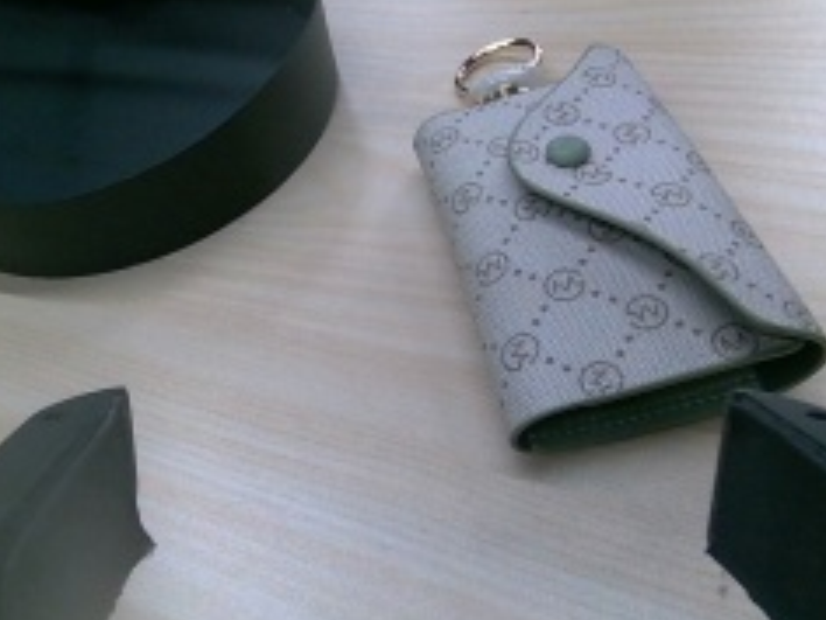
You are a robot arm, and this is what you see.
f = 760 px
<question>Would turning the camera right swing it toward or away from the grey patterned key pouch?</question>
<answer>Toward</answer>
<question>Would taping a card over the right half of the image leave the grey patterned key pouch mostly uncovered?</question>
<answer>No</answer>
